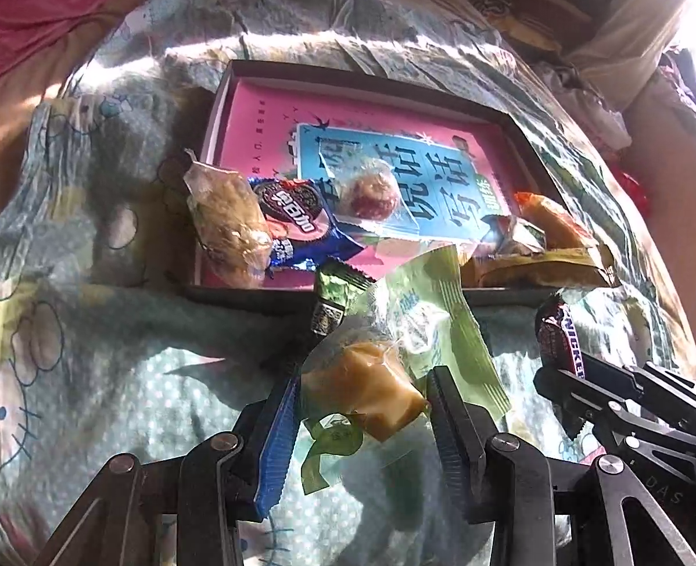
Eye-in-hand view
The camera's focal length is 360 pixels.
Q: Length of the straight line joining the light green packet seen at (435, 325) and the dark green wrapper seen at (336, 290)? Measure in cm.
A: 4.7
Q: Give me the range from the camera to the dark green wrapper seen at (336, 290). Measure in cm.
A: 15.7
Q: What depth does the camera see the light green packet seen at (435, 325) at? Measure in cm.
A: 13.2
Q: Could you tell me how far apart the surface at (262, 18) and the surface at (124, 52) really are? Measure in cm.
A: 18.5
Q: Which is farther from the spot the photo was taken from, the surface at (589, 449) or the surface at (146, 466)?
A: surface at (589, 449)
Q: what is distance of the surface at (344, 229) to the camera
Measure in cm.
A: 23.1
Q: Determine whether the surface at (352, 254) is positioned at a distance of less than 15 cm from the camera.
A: Nope.
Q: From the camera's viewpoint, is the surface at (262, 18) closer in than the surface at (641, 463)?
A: Nope.
